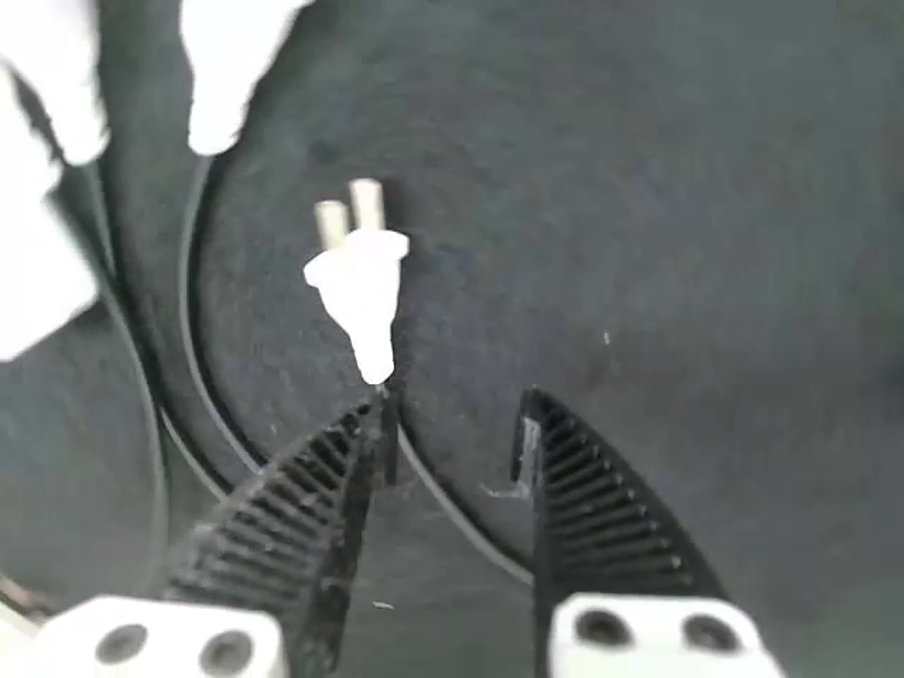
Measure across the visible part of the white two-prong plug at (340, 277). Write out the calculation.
True size ~ 2.5 cm
Edges: (304, 273), (399, 285)
Apparent size = sqrt((399 - 304)**2 + (285 - 273)**2) = 96 px
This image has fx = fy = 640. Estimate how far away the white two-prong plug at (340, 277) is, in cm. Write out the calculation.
Distance = focal length * true size / apparent size = 640 * 2.5 / 96 = 16.7 cm
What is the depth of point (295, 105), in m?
0.147
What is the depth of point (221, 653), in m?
0.076
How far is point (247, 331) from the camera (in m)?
0.176
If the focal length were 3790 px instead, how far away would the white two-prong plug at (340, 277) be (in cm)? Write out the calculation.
Distance = focal length * true size / apparent size = 3790 * 2.5 / 96 = 98.7 cm
